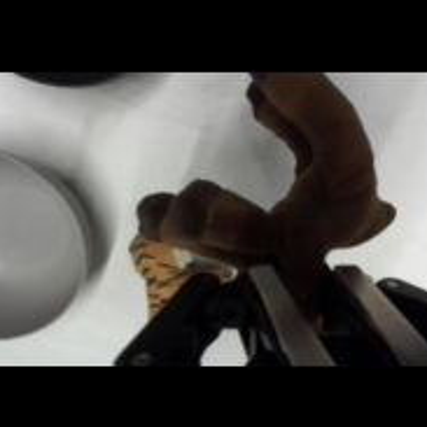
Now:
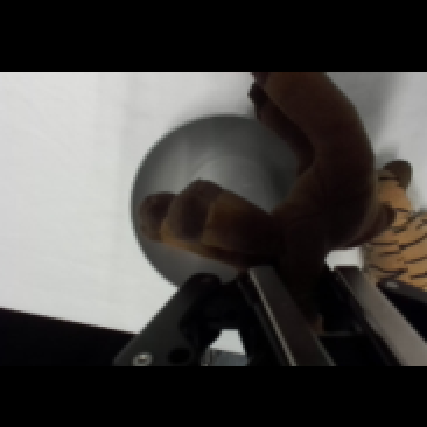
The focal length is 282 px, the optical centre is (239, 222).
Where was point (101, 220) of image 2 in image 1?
out of view
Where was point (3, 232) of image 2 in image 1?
out of view
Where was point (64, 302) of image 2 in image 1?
out of view
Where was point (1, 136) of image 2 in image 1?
out of view
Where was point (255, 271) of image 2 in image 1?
on the gripper
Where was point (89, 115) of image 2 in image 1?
out of view
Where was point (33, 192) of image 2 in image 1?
out of view
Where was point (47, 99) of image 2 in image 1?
out of view
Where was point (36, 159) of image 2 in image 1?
out of view
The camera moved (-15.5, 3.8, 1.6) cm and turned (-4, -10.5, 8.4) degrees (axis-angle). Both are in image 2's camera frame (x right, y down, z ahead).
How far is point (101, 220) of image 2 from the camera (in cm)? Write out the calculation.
Same point in image 1: out of view, so can't triangulate
Estimated depth ≈ 32.4 cm
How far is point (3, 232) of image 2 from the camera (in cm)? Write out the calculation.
Same point in image 1: out of view, so can't triangulate
Estimated depth ≈ 33.4 cm
